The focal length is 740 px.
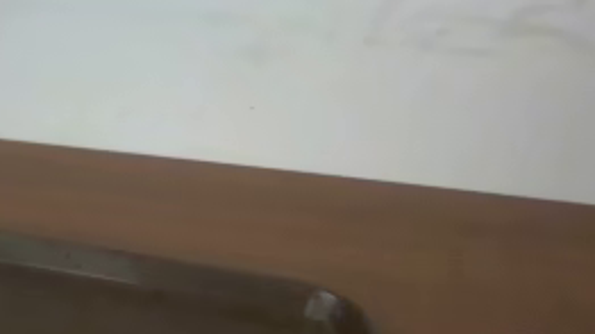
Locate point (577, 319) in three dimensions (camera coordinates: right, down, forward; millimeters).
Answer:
(168, 94, 475)

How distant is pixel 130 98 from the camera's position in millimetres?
632

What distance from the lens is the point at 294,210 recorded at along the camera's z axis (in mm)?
574

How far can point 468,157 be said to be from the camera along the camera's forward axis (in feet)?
2.07

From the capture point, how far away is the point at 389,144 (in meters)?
0.63

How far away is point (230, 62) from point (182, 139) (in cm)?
8.1

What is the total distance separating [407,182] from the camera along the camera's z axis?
641mm

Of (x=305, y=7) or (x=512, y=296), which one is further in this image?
(x=305, y=7)

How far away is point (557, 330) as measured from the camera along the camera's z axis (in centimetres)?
45.9

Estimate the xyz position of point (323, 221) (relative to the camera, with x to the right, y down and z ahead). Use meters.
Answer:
(0.018, 0.041, 0.562)

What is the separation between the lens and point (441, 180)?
64.0 cm

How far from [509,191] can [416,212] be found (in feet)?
0.31

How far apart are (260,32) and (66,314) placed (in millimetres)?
291

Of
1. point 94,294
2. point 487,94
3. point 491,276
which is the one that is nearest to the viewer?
point 94,294

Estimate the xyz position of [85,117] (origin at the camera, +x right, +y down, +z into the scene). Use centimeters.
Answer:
(-19.0, -4.5, 64.2)

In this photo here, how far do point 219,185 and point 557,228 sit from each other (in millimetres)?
260

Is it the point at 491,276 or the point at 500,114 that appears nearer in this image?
the point at 491,276

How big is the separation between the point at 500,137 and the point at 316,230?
0.585 ft

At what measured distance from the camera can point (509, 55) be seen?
23.54 inches

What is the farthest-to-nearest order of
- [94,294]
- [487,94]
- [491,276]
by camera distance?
[487,94], [491,276], [94,294]

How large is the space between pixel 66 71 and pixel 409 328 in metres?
0.37

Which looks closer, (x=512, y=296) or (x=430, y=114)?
(x=512, y=296)

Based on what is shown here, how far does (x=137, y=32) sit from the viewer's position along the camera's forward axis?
611mm
